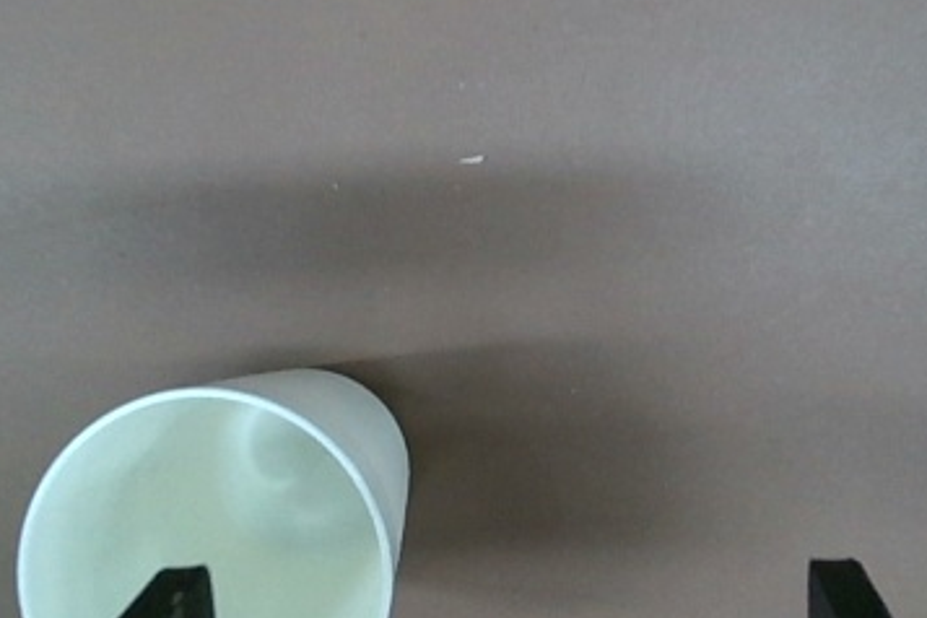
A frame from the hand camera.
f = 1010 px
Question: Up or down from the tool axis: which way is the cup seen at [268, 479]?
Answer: Down

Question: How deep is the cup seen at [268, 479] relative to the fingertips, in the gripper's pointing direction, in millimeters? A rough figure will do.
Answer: Roughly 118 millimeters

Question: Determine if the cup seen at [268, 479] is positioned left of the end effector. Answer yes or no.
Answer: Yes

